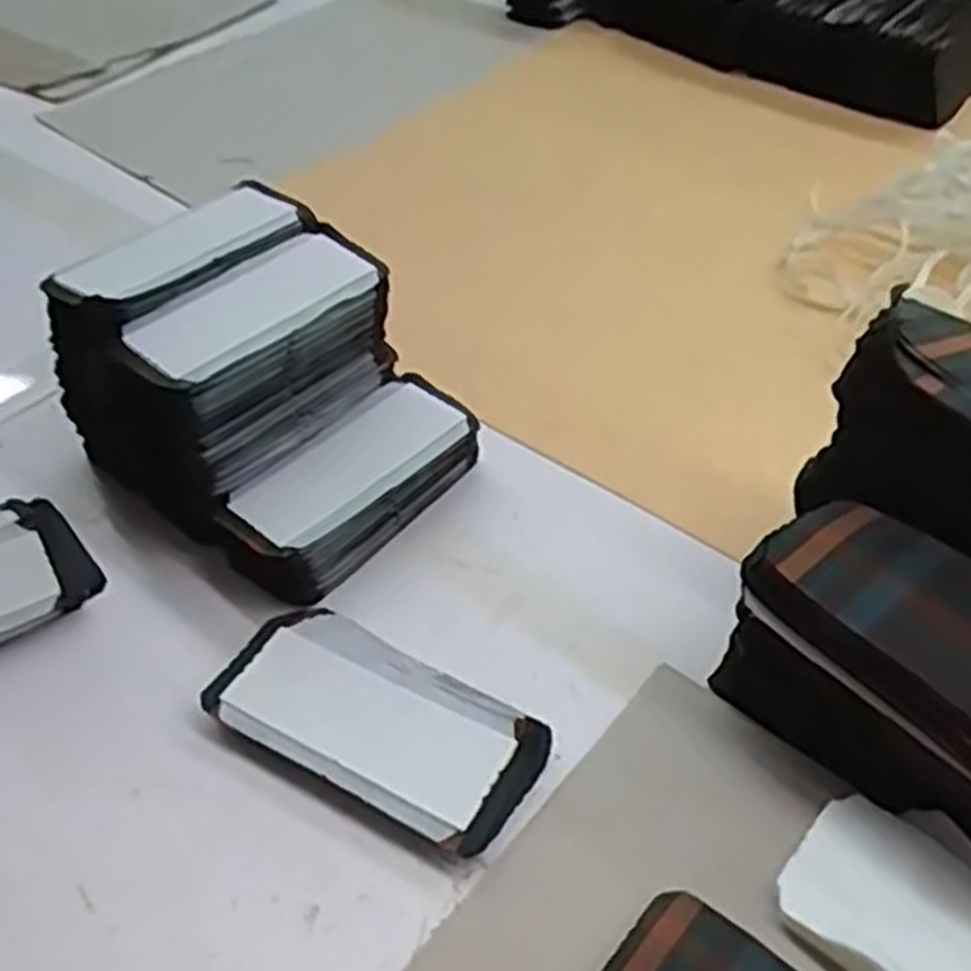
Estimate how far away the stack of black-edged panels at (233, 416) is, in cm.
59.3
